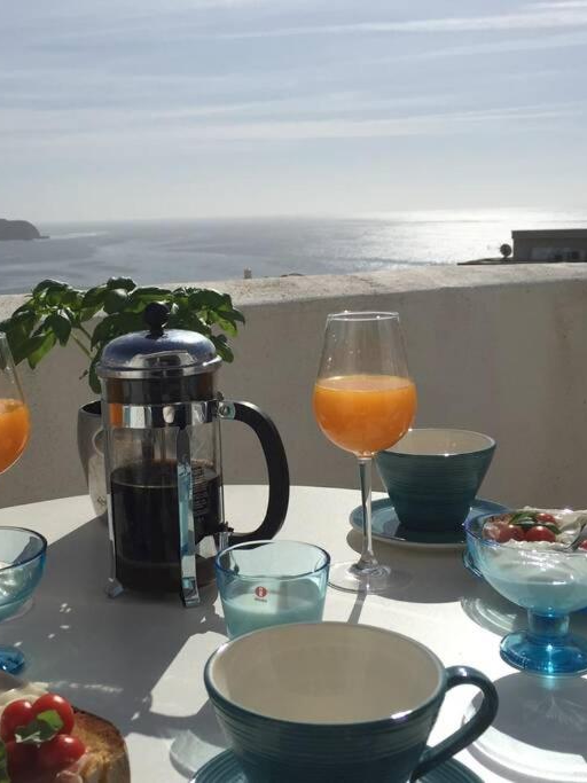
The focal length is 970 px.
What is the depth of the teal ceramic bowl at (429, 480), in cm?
132.5
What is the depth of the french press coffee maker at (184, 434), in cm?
116.5
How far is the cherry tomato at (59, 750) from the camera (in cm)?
71.1
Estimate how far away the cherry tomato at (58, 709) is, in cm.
74.4
